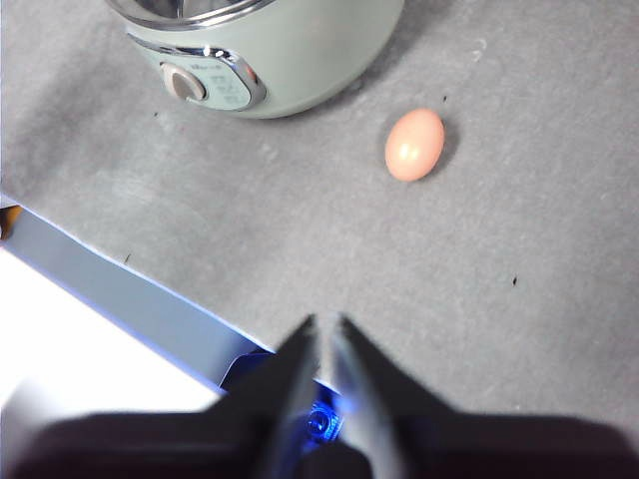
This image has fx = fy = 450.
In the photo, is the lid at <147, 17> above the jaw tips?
Yes.
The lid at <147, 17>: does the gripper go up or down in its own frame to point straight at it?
To aim directly at the lid at <147, 17>, the end effector must shift, in its own frame, up.
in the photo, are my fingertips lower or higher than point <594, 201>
The fingertips are lower in the photo.
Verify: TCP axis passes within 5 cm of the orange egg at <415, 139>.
No.
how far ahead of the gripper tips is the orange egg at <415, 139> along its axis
Counting only the direction the gripper points, the orange egg at <415, 139> is ahead of the jaw tips by 23.2 cm.
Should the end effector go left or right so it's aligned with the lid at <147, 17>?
The lid at <147, 17> is positioned to the gripper's left.
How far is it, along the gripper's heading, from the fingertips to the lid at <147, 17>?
Along where the gripper points, the separation between its tips and the lid at <147, 17> is 25.3 cm.
